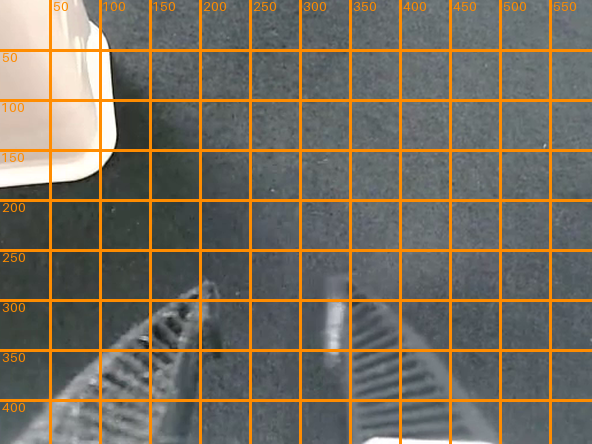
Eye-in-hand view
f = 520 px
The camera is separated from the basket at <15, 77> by 13.1 cm.
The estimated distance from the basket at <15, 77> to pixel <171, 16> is 9.2 cm.
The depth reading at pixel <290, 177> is 19.4 cm.
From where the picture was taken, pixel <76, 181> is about 18.2 cm away.
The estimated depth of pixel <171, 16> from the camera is 20.8 cm.
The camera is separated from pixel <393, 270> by 18.9 cm.
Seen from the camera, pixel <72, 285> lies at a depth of 17.2 cm.
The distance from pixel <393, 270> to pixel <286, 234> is 4.0 cm.
